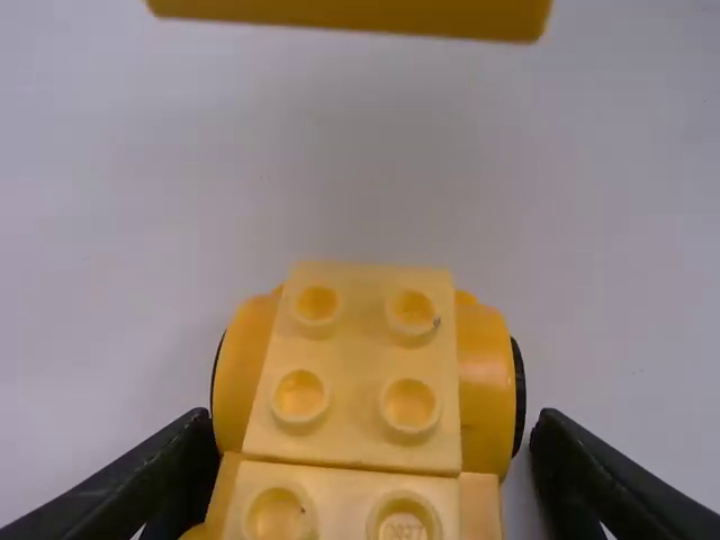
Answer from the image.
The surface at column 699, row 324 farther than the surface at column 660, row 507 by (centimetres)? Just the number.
6.5
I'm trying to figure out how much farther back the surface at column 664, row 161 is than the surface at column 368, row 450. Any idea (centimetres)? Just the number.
10.5
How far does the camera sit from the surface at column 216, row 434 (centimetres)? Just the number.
7.7
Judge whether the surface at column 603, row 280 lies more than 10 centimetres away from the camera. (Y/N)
Y
